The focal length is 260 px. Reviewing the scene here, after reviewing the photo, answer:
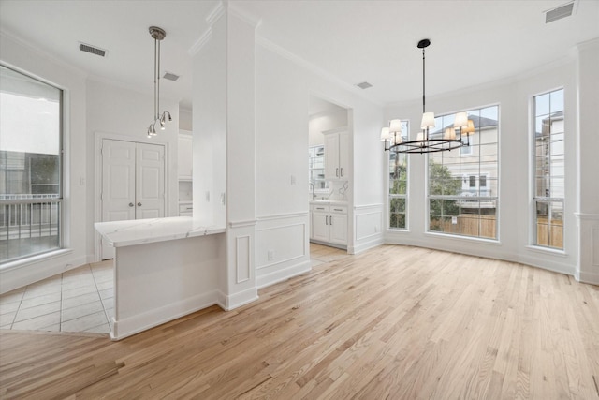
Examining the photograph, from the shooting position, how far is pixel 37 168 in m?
3.69

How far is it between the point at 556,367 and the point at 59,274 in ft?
18.7

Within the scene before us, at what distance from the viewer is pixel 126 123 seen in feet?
15.1

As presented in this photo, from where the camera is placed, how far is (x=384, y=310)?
2.67 m

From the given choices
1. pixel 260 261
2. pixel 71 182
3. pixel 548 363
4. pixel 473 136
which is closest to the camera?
pixel 548 363

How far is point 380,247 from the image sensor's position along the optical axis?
17.7 feet

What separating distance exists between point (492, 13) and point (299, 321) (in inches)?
152

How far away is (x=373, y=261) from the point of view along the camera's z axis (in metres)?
4.38

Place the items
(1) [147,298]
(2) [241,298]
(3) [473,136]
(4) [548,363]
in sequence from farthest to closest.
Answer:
(3) [473,136] → (2) [241,298] → (1) [147,298] → (4) [548,363]

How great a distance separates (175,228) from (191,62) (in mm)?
2603

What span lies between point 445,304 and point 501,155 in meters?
3.22

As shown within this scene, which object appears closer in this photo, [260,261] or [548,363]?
[548,363]

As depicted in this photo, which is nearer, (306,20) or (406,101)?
(306,20)

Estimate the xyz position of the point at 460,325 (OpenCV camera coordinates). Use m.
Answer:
(1.50, 1.17, 2.38)

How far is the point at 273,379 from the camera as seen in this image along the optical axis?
5.65 feet

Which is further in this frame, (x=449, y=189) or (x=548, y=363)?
(x=449, y=189)

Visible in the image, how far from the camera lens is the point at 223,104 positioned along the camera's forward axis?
2748 millimetres

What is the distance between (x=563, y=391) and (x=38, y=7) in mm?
5480

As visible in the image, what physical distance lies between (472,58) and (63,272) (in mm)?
6888

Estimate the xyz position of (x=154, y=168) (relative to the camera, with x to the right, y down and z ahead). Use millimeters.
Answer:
(-2794, -615, 4945)

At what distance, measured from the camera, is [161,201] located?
503 centimetres

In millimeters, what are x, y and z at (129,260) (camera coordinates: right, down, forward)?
(-1497, 536, 2256)

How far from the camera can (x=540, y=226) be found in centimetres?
421
